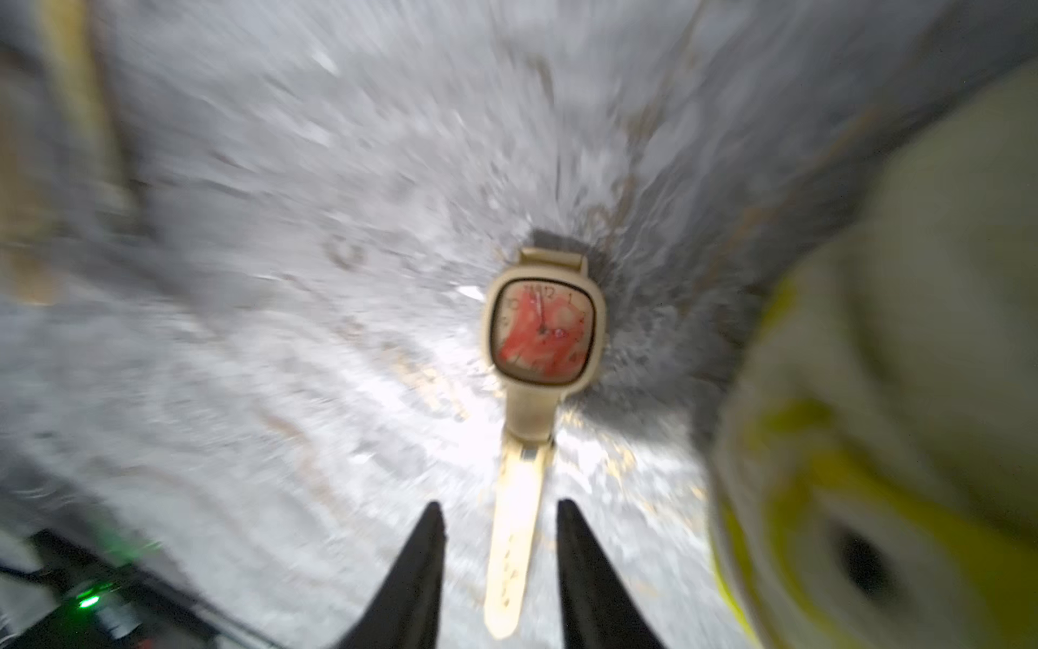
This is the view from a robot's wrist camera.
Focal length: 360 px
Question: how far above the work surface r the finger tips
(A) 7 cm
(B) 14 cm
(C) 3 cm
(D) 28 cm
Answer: (C)

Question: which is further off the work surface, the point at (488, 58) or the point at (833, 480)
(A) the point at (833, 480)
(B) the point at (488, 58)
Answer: (A)

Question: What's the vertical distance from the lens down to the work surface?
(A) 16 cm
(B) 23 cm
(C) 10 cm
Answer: (C)

